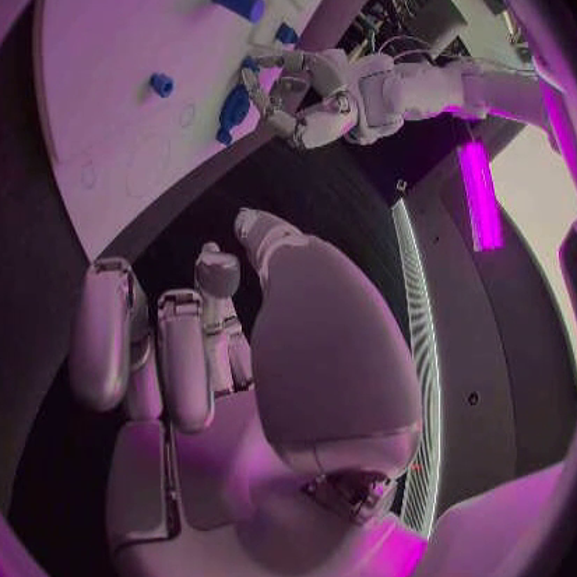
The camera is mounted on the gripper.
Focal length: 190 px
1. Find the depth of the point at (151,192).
17.8 cm, roughly.
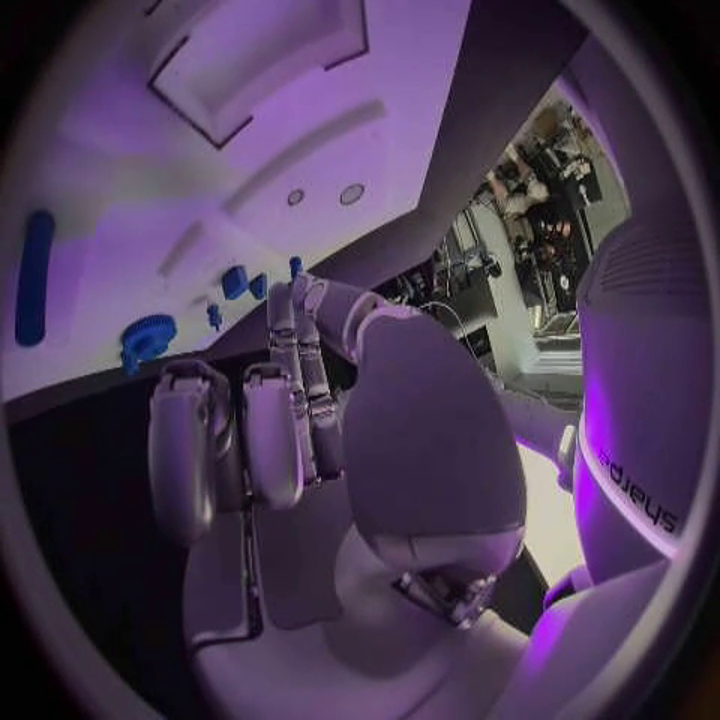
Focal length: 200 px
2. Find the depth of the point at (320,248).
21.9 cm, roughly.
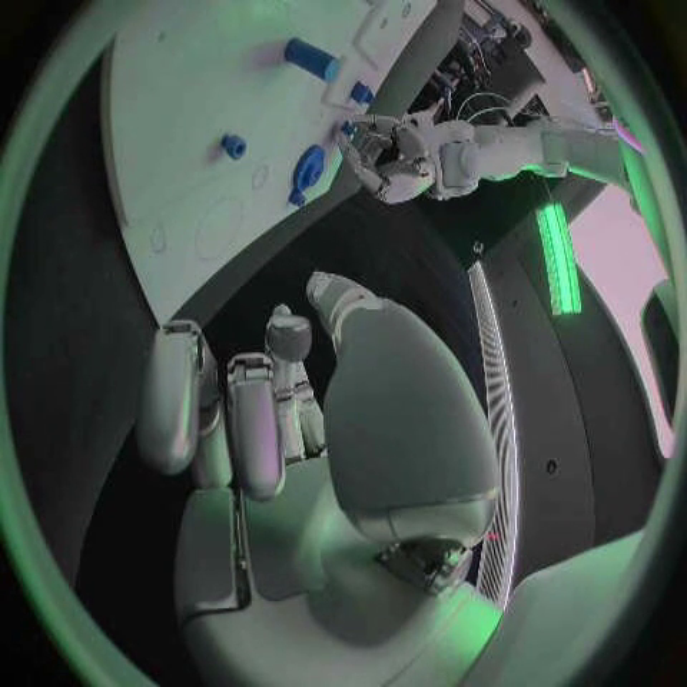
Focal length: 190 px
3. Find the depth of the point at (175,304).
16.2 cm, roughly.
